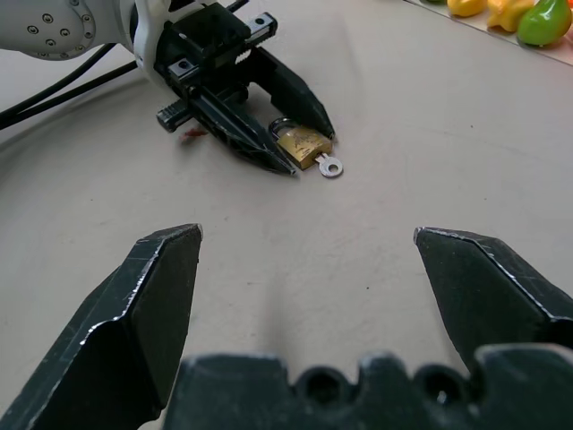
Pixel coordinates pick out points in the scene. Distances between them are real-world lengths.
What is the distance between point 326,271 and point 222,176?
0.090m

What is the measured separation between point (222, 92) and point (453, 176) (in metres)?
0.145

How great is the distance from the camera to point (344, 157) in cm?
20.8

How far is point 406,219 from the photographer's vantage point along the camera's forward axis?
176mm

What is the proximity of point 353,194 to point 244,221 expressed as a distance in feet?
0.197

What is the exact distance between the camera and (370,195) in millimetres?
188

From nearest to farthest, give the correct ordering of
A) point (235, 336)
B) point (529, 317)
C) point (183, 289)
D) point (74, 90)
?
point (529, 317) → point (183, 289) → point (235, 336) → point (74, 90)

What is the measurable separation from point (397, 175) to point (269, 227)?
0.077 metres

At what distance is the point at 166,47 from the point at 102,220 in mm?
107

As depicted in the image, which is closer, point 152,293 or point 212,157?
point 152,293

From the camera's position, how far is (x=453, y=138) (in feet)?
0.684

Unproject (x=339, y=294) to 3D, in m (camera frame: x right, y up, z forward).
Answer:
(0.025, -0.036, 0.157)

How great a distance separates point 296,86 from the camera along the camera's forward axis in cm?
21.6

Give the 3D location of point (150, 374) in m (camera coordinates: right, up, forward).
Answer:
(-0.024, -0.029, 0.064)

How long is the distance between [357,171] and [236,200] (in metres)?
0.070

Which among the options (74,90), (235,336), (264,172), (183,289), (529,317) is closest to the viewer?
(529,317)

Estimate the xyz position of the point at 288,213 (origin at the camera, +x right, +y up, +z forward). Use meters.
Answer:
(0.003, 0.000, 0.190)

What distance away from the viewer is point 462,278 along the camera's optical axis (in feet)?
0.263

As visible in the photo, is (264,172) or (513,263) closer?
(513,263)

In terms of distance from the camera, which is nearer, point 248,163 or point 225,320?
point 225,320

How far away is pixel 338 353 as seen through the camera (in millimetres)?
141

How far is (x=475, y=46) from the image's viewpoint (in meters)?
0.262

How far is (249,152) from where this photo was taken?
204 mm
